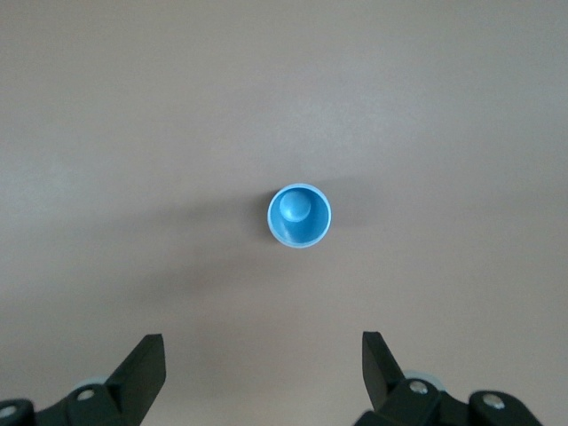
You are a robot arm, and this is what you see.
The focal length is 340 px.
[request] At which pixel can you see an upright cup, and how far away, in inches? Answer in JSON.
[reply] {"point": [300, 216], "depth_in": 21}
